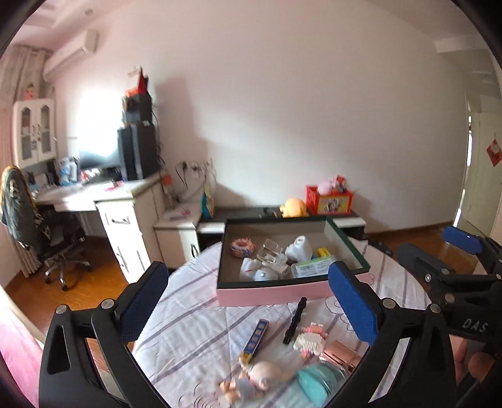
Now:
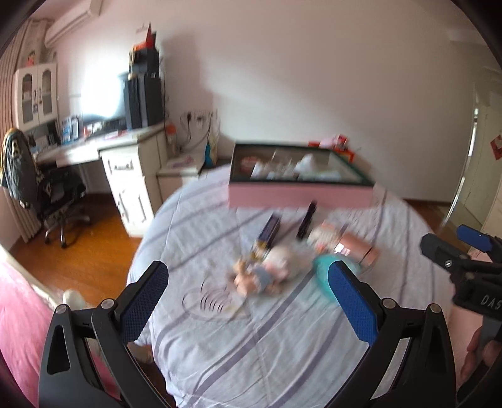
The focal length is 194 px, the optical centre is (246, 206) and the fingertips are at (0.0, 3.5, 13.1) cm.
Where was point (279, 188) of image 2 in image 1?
[267, 288]
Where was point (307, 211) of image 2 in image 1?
[296, 310]
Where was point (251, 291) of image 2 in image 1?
[236, 400]
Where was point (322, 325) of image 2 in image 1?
out of view
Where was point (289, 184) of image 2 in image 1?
[277, 286]
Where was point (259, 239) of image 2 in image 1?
[245, 351]
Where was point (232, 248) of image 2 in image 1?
[220, 355]
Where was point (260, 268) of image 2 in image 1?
[244, 383]
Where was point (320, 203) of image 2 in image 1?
[311, 297]
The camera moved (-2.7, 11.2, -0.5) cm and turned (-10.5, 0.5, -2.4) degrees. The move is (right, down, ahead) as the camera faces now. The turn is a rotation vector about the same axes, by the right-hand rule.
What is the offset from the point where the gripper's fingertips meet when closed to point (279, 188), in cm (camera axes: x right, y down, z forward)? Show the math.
In image 1: (267, 288)
Lens distortion: too large to triangulate
Estimated depth ≈ 31.8 cm
Right of the camera = (x - centre x) · depth / focal length = (279 - 246) · 31.8 / 194 = 5.4 cm
Down from the camera = (y - centre y) · depth / focal length = (188 - 206) · 31.8 / 194 = -3.0 cm
From the fingertips = (right, down, depth) - fingertips = (5.4, -3.0, 31.8) - (0.0, 3.5, 13.1) = (5.4, -6.5, 18.7) cm
Is that point where the fingertips would close? no
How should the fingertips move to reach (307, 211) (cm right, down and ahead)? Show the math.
In image 1: (296, 310)
Lens distortion: too large to triangulate
Estimated depth ≈ 30.8 cm
Right of the camera ≈ 10.1 cm
Down from the camera ≈ 0.8 cm
From the fingertips = (right, down, depth) - fingertips = (10.1, 0.8, 30.8) - (0.0, 3.5, 13.1) = (10.1, -2.7, 17.7) cm
Is that point where the fingertips would close? no
